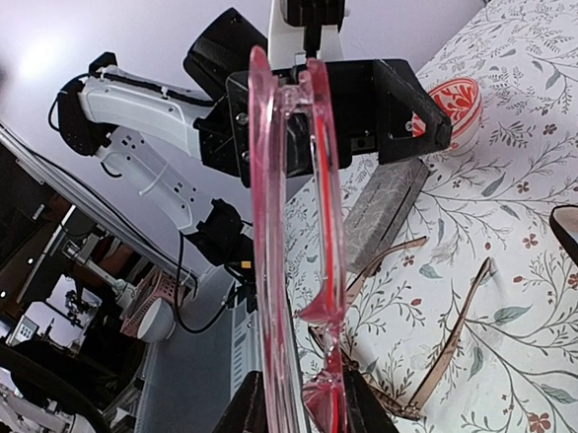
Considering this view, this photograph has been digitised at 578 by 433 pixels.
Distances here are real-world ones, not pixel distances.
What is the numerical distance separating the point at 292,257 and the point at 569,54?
50.5cm

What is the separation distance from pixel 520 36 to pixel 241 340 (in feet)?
2.15

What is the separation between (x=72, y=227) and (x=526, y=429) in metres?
1.03

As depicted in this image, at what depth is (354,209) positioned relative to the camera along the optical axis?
0.41 m

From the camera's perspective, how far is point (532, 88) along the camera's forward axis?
0.32m

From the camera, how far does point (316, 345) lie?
36.3 centimetres

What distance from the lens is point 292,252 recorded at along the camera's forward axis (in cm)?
54.7

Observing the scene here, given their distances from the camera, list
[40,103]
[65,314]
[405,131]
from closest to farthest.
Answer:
[405,131] < [40,103] < [65,314]

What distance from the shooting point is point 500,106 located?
1.149 feet

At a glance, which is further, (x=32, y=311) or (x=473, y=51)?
(x=32, y=311)

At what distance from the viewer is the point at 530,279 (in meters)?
0.21

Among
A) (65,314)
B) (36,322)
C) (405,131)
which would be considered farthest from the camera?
(65,314)

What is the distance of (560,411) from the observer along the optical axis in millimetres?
135

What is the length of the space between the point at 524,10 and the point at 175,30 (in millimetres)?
669

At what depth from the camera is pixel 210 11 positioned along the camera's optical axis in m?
0.57

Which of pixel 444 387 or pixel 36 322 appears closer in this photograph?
pixel 444 387

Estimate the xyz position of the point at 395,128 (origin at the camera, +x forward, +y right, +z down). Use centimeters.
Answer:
(19.1, 6.4, -5.3)

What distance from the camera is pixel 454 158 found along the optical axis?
37.1 cm

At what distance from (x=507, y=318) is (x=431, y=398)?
85mm

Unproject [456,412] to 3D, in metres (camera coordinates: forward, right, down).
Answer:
(0.194, 0.120, 0.143)

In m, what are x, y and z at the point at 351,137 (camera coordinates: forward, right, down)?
(0.216, 0.041, -0.052)

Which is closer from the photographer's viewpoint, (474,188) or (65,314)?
(474,188)

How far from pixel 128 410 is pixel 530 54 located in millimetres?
1077
